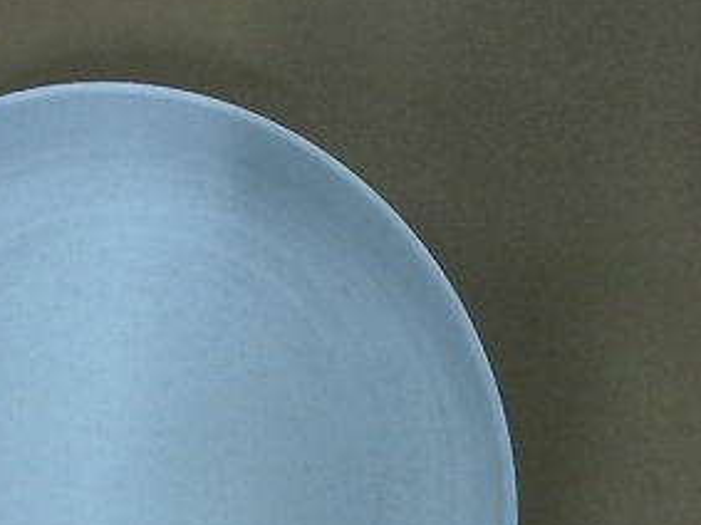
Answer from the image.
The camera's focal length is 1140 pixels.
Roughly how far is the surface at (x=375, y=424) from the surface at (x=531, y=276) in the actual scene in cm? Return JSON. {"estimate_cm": 5.9}
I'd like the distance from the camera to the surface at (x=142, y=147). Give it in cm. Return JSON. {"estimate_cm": 31.5}
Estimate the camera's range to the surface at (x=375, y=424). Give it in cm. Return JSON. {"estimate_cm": 31.6}
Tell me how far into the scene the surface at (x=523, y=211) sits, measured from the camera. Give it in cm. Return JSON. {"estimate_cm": 31.8}
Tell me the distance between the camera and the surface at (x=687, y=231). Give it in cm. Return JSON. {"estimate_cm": 31.1}
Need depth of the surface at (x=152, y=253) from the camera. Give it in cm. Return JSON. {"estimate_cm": 32.7}
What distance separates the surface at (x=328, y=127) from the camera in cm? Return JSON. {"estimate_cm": 32.7}
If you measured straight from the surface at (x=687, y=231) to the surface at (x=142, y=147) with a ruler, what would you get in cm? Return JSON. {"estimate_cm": 14.9}
